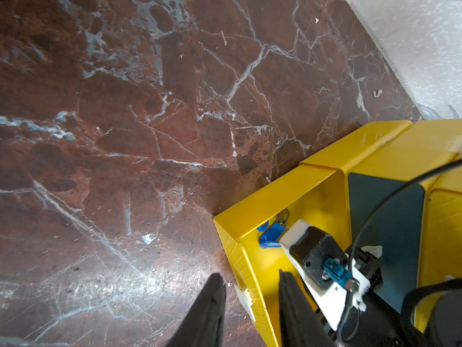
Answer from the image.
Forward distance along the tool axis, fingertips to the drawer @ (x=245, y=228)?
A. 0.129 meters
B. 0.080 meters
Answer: B
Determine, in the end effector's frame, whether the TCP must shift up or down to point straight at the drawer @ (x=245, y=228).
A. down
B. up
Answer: A
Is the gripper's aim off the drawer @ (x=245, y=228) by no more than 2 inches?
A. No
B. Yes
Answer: B
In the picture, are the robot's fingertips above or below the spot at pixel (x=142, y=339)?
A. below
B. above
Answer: B
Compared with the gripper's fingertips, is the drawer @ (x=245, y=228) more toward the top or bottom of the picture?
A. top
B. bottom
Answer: A
